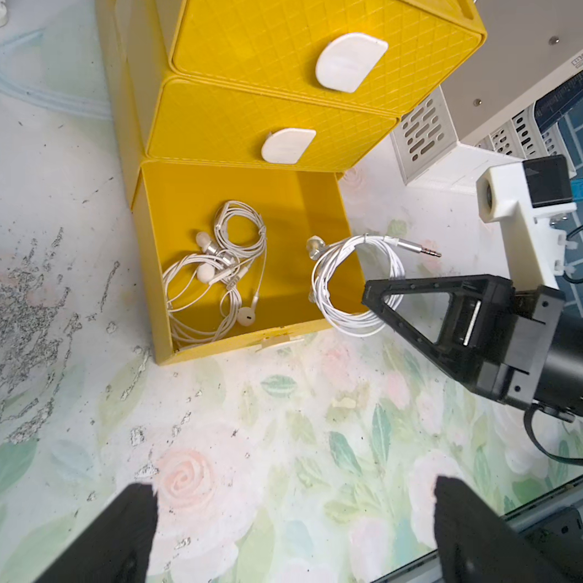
[request] Is the bottom drawer seen at (182, 191) on the left or right of the gripper as seen in the photo?
[reply] left
[request] fingertips to the bottom drawer seen at (182, 191), forward component along the tool axis only? Report lengths in millimetres.
[reply] 273mm
